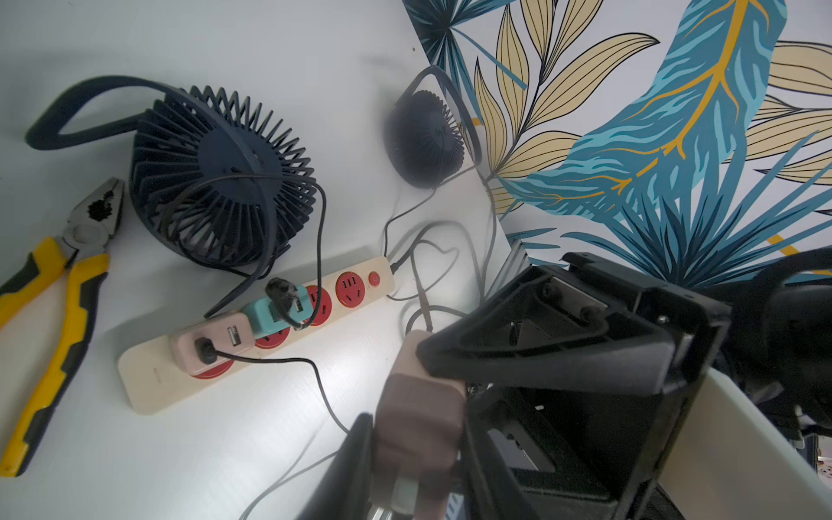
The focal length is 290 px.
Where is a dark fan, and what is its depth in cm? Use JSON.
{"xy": [215, 170], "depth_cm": 21.6}
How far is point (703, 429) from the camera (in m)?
0.107
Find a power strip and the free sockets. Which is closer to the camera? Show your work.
Power strip: pixel (148, 385), depth ~ 19.4 cm
Free sockets: pixel (351, 288), depth ~ 32.0 cm
Depths: 19.4 < 32.0
Closer: power strip
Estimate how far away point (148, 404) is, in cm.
19.2
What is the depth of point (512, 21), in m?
0.535
